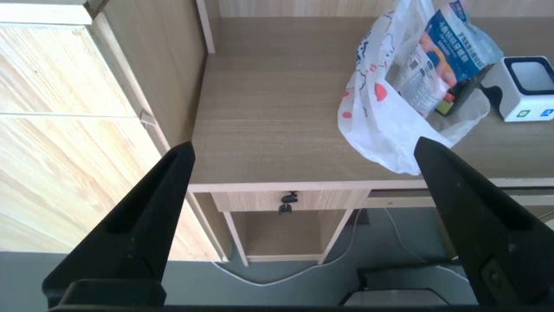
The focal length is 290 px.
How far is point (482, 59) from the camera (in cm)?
39.0
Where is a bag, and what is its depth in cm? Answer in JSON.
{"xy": [382, 125], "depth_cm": 43.7}
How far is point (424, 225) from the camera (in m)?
1.11
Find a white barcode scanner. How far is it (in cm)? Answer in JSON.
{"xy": [518, 81], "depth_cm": 49.7}
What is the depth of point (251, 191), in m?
0.48
